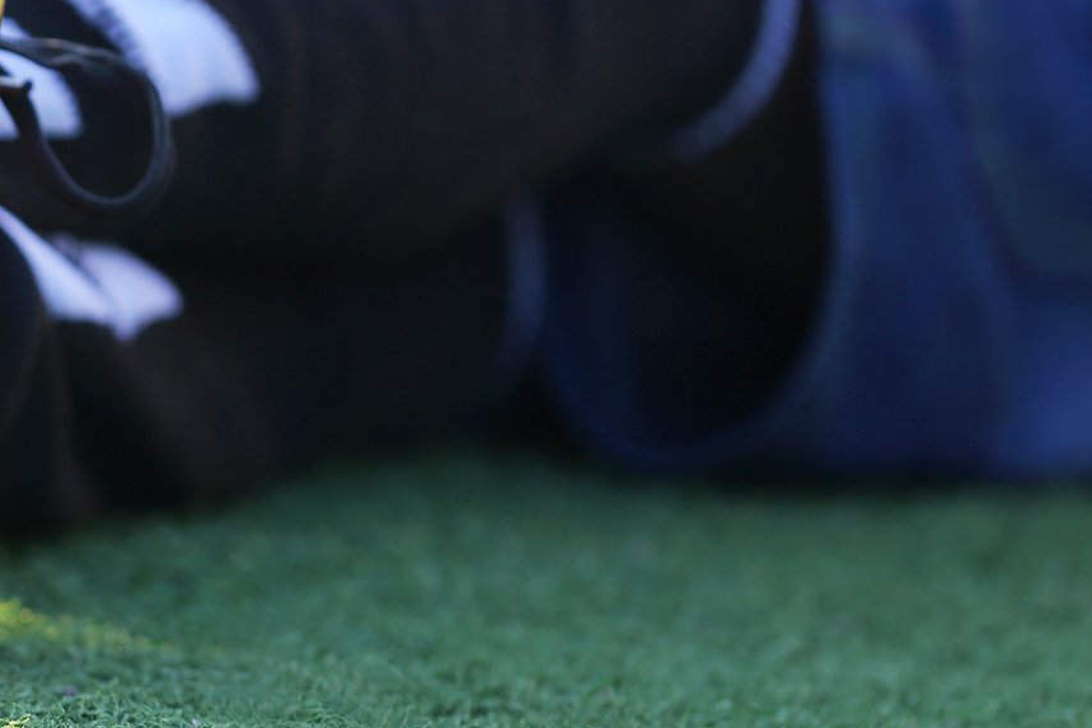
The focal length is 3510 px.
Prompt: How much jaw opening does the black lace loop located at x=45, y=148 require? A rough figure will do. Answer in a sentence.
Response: Edge to edge, the black lace loop located at x=45, y=148 spans 1 in.

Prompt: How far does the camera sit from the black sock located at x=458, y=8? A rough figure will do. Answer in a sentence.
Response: Measured from the camera, the black sock located at x=458, y=8 is 27 in away.

